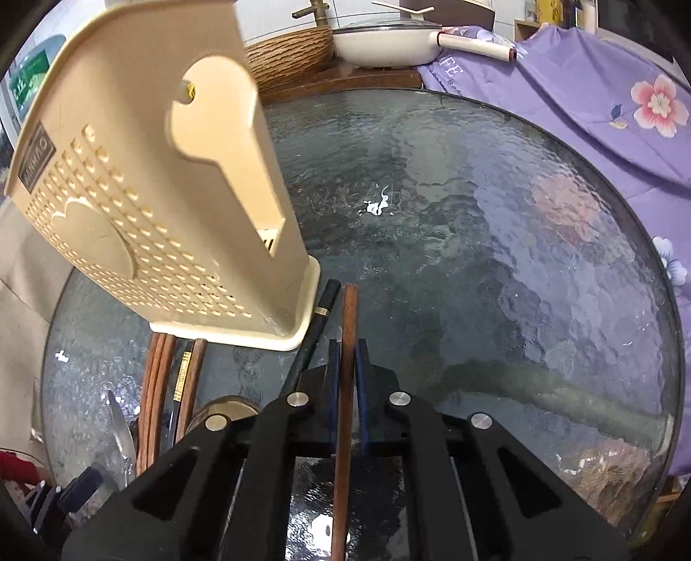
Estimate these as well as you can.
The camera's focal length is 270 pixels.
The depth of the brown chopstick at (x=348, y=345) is 11.8 cm.
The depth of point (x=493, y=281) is 14.2 cm.
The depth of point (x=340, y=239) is 18.2 cm.
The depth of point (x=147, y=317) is 14.8 cm.
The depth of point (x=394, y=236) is 17.5 cm.
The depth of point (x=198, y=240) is 6.9 cm.
